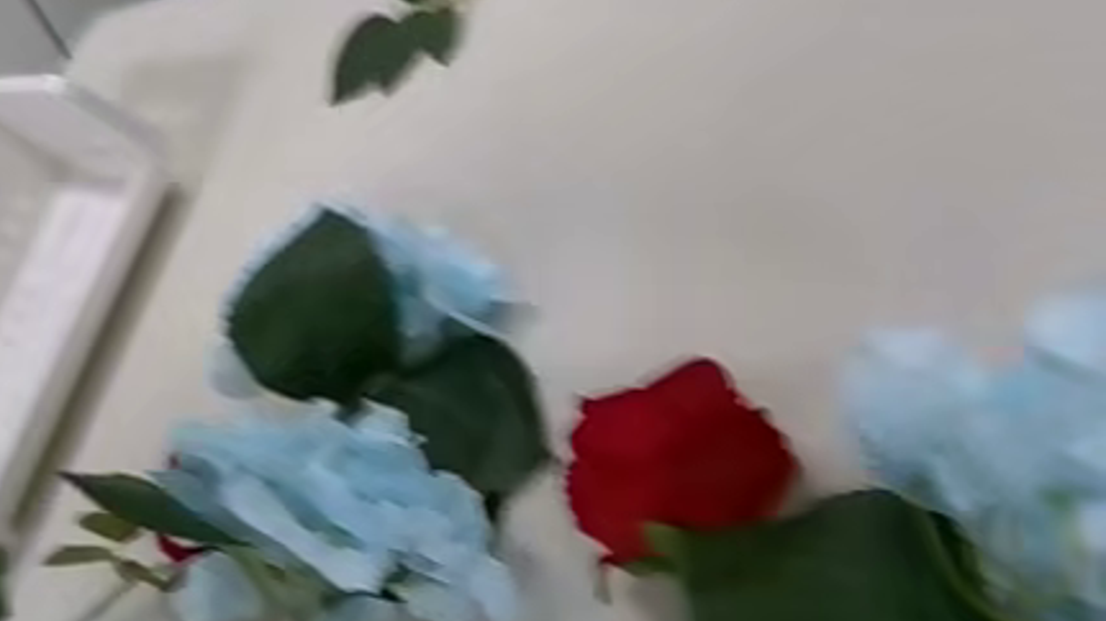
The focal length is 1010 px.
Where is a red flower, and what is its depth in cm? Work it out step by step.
Pixel: (694, 445)
Edge pixels: (569, 493), (770, 425)
Apparent size = sqrt((770 - 569)^2 + (493 - 425)^2) = 212 px
Actual size: about 7.5 cm
Distance = focal length * actual size / apparent size = 1010 * 7.5 / 212 = 35.7 cm
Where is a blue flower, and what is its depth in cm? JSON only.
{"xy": [368, 509], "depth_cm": 38.2}
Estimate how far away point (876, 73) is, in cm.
40.6
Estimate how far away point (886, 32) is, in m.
0.410
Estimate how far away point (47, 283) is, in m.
0.905
